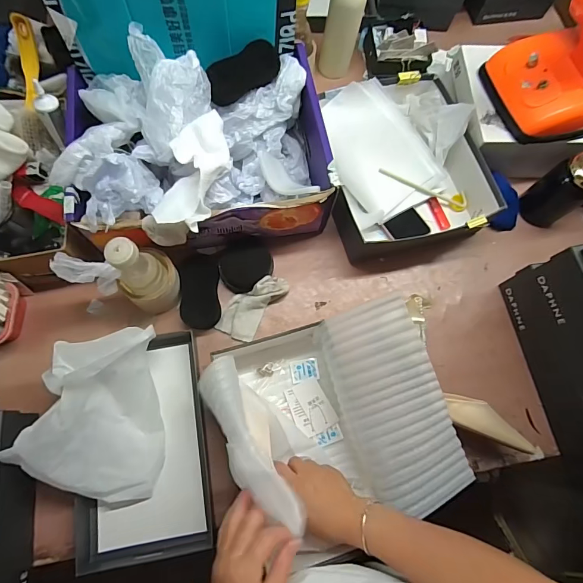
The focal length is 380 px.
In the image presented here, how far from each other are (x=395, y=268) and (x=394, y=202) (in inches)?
4.69

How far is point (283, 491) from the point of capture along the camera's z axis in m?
0.422

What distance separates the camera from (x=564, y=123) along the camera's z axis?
2.053ft

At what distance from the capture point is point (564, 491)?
2.924 ft

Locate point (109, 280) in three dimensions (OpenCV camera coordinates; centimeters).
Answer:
(-27.2, -1.7, 56.5)

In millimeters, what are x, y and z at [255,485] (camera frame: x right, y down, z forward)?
(-38, 199, 402)

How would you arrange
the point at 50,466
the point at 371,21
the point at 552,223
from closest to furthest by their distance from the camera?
the point at 50,466 → the point at 552,223 → the point at 371,21

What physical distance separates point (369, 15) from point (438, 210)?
19.16 inches

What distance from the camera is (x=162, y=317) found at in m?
0.648

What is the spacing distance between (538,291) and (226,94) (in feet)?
1.890

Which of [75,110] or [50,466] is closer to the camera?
[50,466]

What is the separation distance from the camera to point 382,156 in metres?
0.705

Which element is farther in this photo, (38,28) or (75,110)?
(38,28)

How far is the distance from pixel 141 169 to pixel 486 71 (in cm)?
61.7

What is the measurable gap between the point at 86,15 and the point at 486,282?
0.778 metres

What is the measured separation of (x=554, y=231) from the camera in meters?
0.731

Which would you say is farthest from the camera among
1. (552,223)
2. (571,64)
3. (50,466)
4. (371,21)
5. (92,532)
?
(371,21)

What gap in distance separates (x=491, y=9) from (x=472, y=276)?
24.92 inches

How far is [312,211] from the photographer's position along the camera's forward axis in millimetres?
623

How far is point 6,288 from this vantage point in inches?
22.80

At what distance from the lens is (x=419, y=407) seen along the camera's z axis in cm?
52.4

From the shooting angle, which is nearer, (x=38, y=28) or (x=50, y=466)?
(x=50, y=466)

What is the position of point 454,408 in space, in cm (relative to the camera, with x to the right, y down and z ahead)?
(23.2, 16.6, 56.2)
